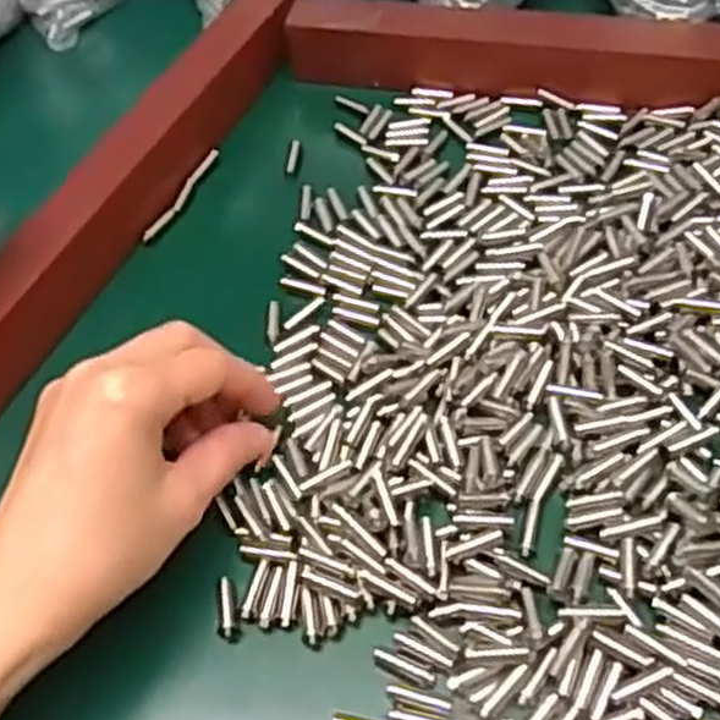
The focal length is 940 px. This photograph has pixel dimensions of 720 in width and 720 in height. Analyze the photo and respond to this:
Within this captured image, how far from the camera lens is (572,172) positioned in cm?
43.0

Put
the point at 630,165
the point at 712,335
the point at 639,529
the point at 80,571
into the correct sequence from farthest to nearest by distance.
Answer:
the point at 630,165, the point at 712,335, the point at 639,529, the point at 80,571

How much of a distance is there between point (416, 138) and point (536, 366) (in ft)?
0.488

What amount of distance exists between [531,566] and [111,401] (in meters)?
0.153

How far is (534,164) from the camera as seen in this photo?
1.426 ft

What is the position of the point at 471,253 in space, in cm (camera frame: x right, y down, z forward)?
(4.9, -4.8, 40.9)

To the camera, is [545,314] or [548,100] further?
[548,100]

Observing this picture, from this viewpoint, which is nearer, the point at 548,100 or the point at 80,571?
the point at 80,571

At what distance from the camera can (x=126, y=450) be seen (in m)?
0.303

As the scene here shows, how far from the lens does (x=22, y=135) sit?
562 mm

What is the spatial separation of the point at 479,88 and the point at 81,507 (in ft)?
0.957

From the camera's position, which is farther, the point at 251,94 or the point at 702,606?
the point at 251,94

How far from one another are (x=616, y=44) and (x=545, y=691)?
1.015 feet

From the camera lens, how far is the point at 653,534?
0.327 meters

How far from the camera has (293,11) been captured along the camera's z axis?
0.465 m

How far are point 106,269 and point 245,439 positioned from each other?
0.127 metres

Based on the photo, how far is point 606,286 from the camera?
38.5cm

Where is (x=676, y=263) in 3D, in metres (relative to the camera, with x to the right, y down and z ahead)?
(0.132, -0.041, 0.387)

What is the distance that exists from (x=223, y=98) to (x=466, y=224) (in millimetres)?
142

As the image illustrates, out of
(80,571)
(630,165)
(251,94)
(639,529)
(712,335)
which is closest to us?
(80,571)

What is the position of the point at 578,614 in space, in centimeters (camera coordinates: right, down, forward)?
(7.0, 8.0, 30.7)

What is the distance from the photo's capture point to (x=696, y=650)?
0.308 m

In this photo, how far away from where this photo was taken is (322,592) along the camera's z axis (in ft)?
1.088
